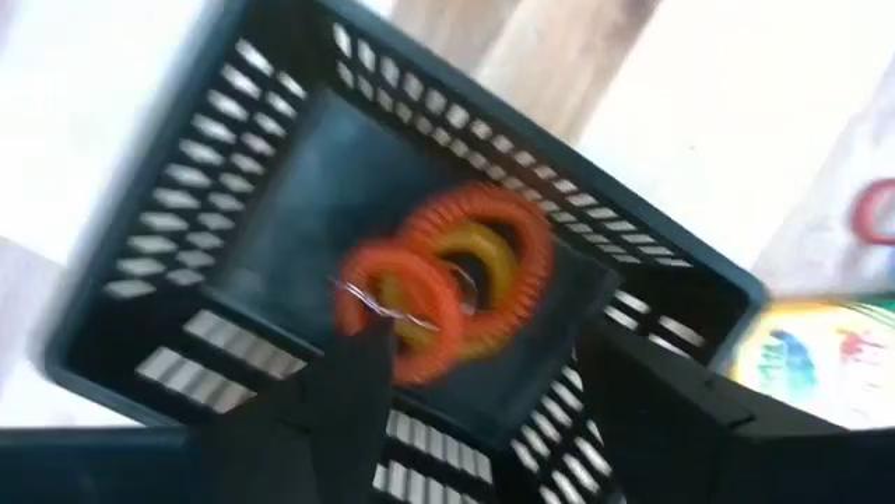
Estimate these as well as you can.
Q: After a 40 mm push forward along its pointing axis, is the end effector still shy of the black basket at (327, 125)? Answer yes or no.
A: yes
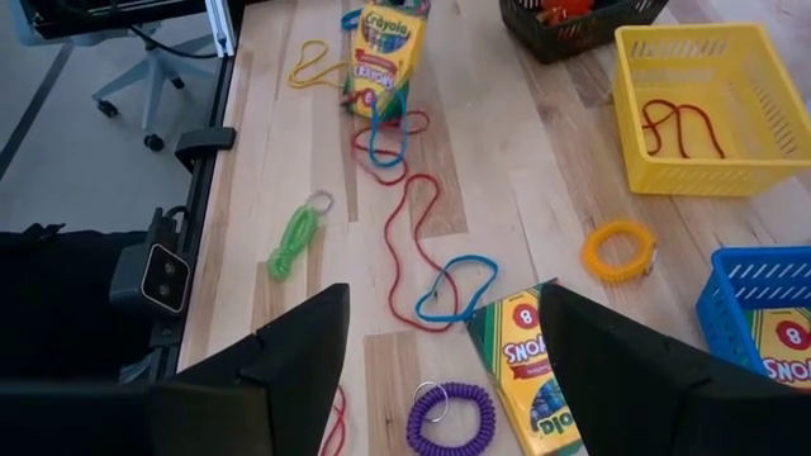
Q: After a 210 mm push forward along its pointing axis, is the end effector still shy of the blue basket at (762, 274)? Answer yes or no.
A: no
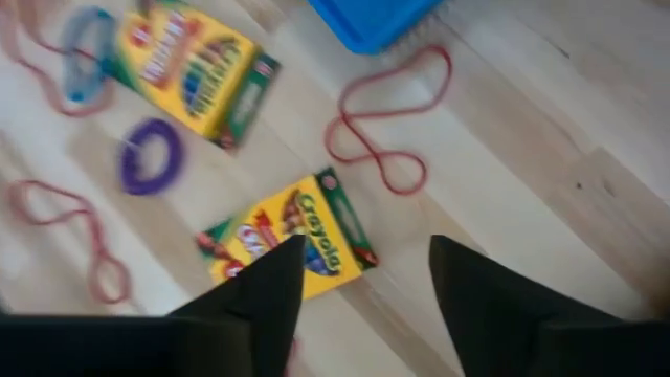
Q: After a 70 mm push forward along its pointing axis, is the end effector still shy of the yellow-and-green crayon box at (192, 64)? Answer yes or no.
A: yes
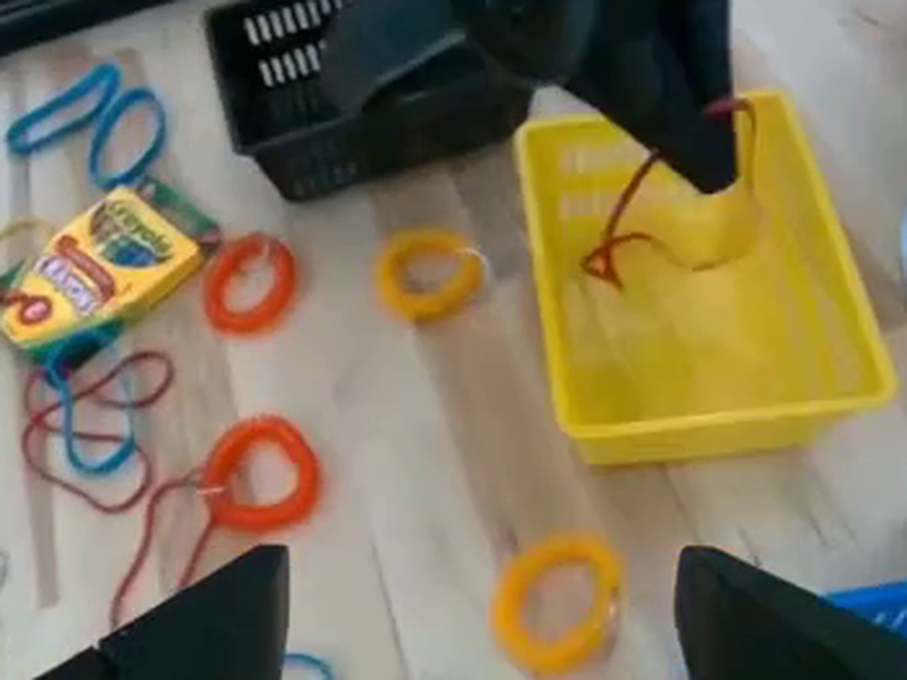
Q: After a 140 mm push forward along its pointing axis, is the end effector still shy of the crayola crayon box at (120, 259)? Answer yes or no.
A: yes
